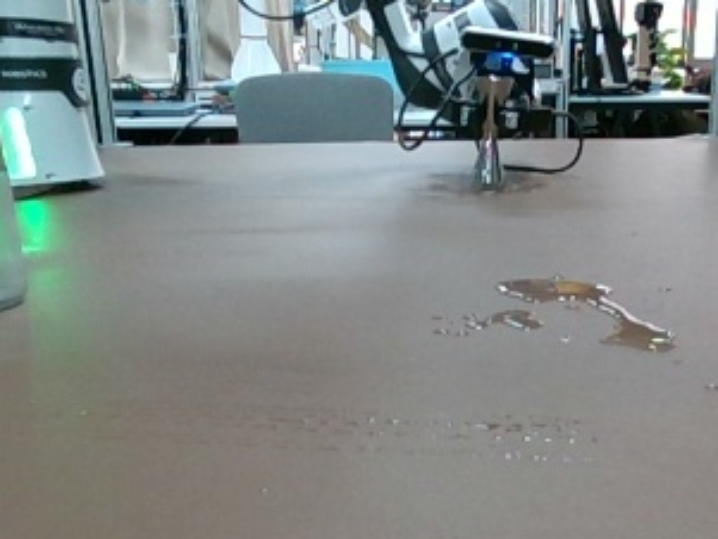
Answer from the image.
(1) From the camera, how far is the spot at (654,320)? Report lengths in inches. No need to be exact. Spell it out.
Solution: twenty-one inches
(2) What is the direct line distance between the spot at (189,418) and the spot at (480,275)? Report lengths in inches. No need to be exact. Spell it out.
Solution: twelve inches
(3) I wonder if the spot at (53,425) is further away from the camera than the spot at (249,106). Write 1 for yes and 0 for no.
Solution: 0
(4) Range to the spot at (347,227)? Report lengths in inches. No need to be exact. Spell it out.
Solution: thirty-four inches
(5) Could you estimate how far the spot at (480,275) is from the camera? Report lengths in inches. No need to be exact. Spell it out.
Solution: twenty-six inches
